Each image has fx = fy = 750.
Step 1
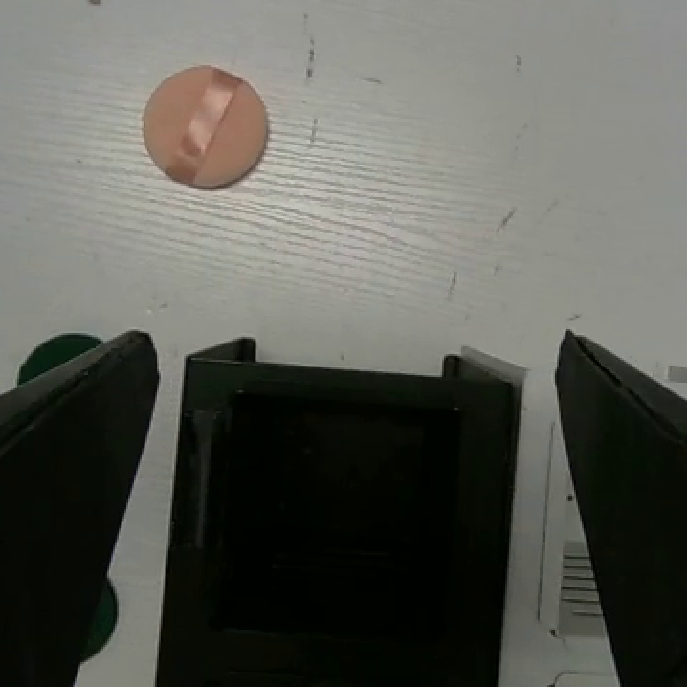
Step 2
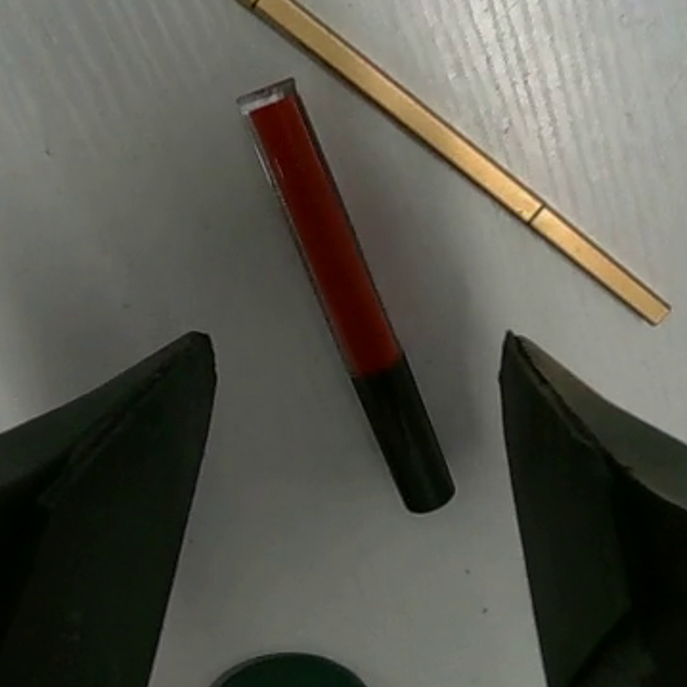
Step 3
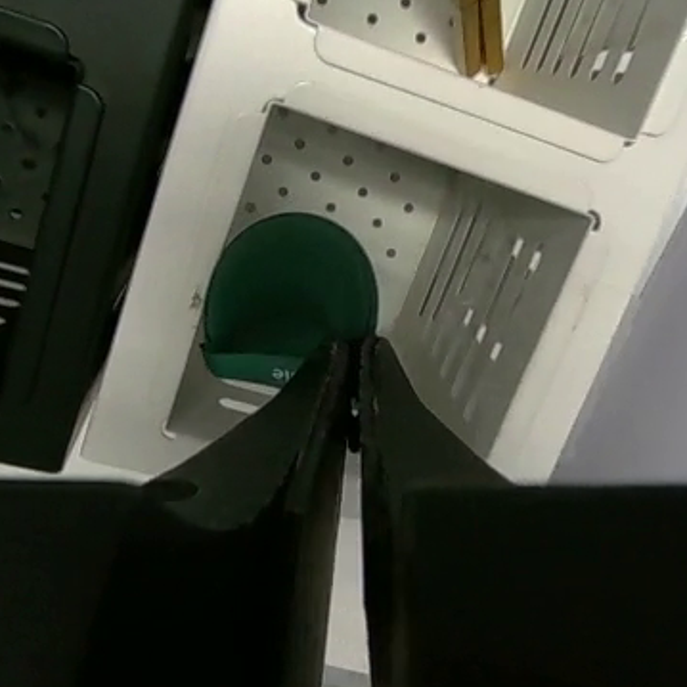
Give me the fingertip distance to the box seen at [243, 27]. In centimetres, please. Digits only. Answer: 6.5
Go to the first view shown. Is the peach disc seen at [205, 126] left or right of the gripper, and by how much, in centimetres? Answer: left: 8.3
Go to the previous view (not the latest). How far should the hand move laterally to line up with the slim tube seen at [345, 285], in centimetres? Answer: left: 0.3
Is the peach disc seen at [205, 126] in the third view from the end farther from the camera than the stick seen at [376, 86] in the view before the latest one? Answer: yes
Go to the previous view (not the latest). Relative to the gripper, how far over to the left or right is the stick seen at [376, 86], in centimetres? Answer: right: 0.4
